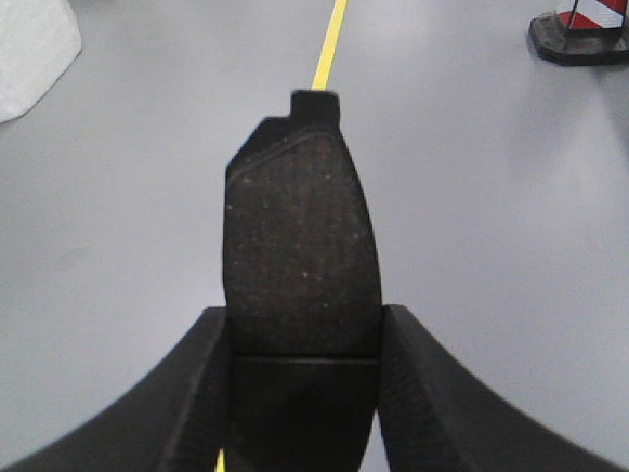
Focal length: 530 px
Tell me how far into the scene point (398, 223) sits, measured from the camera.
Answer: 1.54 meters
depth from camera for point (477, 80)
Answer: 2.03 meters
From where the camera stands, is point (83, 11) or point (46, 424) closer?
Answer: point (46, 424)
